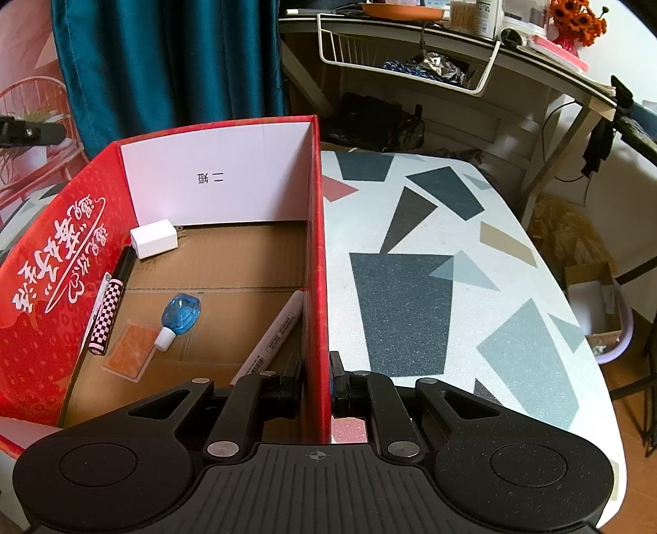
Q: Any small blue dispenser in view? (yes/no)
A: Yes.
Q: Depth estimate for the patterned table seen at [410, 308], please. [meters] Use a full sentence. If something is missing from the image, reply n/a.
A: The camera is separated from the patterned table seen at [410, 308] by 0.28m.
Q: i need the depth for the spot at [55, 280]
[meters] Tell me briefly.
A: The scene depth at the spot at [55, 280] is 0.19m.
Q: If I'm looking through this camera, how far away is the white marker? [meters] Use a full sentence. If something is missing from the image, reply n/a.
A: The distance from the camera to the white marker is 0.24m.
